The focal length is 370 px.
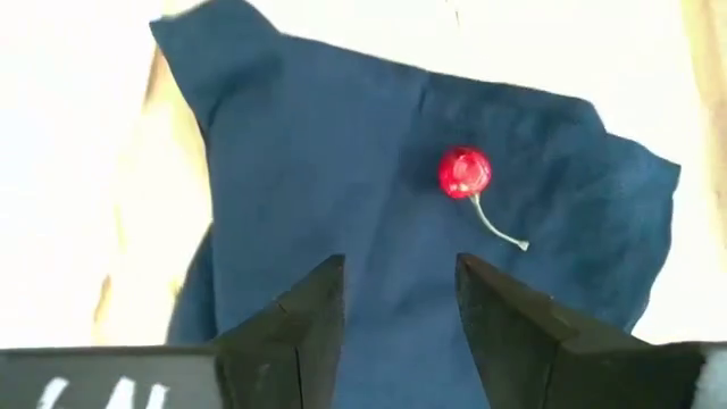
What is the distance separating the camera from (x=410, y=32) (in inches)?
6.83

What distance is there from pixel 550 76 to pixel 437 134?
0.055 metres

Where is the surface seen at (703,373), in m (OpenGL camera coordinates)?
(0.032, -0.016, -0.036)

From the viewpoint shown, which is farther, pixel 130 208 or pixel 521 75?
pixel 130 208

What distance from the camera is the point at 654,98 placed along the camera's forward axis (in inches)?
6.08

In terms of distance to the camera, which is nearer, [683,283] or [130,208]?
[683,283]

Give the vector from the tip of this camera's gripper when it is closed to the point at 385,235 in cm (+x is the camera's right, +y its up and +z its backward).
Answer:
(-0.4, 0.4, -5.9)

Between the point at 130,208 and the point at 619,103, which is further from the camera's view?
the point at 130,208

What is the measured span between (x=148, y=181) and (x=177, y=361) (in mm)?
201

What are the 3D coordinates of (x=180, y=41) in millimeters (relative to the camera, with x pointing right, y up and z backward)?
(-79, 67, -150)

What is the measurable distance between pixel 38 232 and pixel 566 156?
25.1 cm

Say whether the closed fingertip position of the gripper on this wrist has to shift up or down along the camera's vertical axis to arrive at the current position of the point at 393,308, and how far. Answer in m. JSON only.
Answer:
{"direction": "down", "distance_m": 0.029}

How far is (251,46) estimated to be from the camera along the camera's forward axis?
5.94 inches

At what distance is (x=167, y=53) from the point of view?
15.1 centimetres

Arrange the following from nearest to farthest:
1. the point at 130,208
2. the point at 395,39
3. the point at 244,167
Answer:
the point at 244,167 < the point at 395,39 < the point at 130,208

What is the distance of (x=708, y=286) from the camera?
0.500 ft

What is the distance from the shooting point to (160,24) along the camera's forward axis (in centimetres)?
15.1

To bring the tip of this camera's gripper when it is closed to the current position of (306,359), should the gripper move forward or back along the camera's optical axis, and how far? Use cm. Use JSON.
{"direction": "back", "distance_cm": 4.6}

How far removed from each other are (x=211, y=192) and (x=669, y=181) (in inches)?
7.46

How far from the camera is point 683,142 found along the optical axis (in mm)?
153

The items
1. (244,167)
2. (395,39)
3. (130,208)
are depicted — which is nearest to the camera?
(244,167)

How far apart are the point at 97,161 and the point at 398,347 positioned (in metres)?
0.178

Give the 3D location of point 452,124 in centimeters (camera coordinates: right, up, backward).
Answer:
(3.7, 3.6, -16.6)

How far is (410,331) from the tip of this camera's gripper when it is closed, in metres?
0.071

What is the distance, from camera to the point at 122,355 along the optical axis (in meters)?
0.035

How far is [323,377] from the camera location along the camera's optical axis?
7.6 cm
